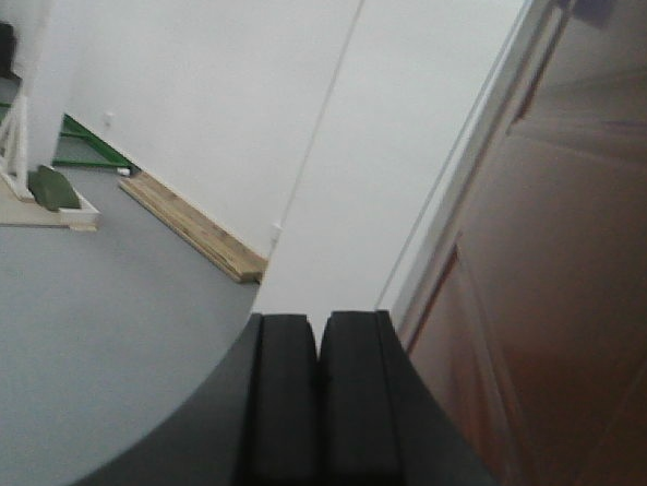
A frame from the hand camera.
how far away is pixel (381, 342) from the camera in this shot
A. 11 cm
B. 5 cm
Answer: A
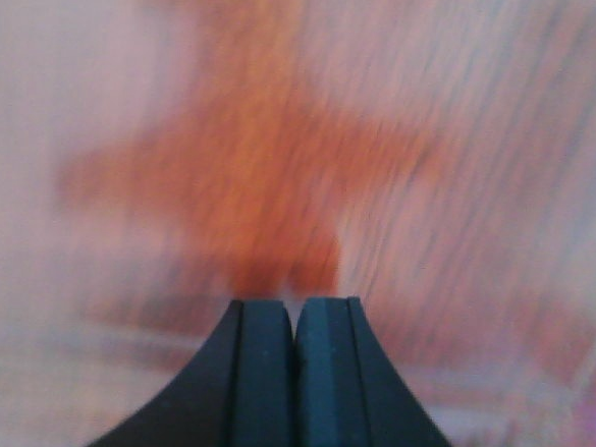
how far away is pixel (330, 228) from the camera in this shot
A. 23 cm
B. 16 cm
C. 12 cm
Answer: C
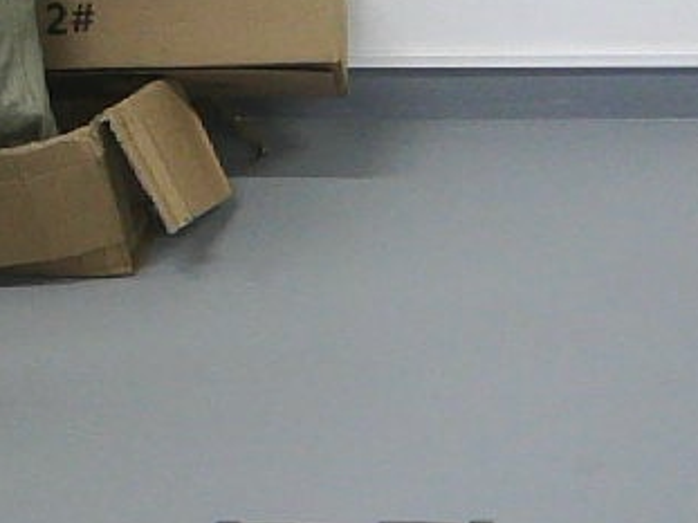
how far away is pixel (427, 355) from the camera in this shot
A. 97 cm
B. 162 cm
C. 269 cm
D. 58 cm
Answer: B
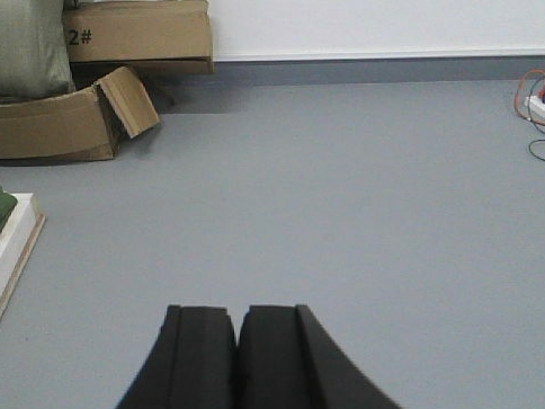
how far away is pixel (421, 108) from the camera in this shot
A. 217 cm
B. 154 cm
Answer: A
